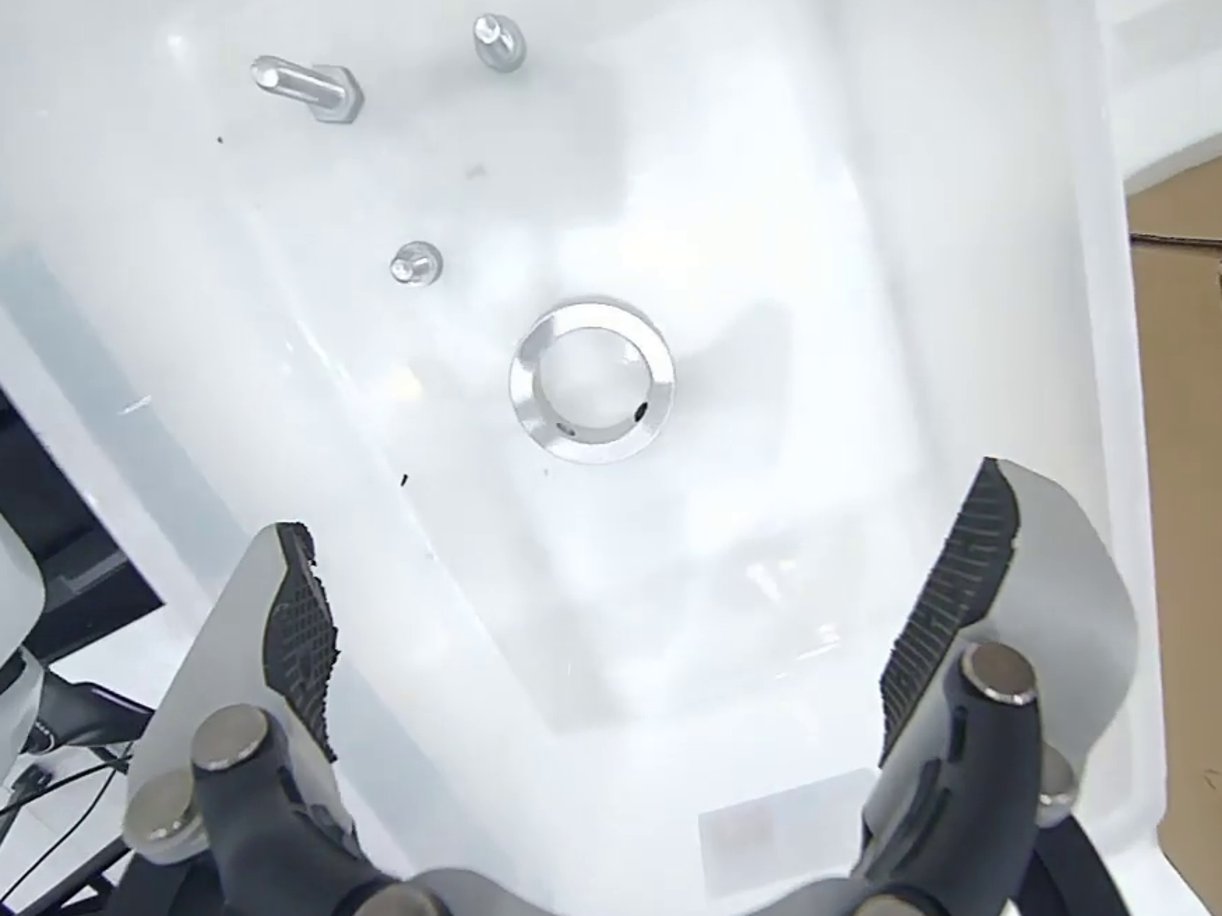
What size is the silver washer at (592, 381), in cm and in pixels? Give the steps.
Physical size ≈ 5.2 cm
Endpoints: (509, 381), (673, 381)
Size in pixels = 673 - 509 = 164 px
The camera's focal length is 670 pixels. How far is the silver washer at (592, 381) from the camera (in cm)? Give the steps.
Distance from the camera = focal length * physical size / size in pixels = 670 * 5.2 / 164 = 21.2 cm
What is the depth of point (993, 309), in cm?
21.1
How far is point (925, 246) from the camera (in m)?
0.202
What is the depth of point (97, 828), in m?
1.225
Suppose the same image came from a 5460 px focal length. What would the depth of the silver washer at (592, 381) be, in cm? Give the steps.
Distance from the camera = focal length * physical size / size in pixels = 5460 * 5.2 / 164 = 173.1 cm
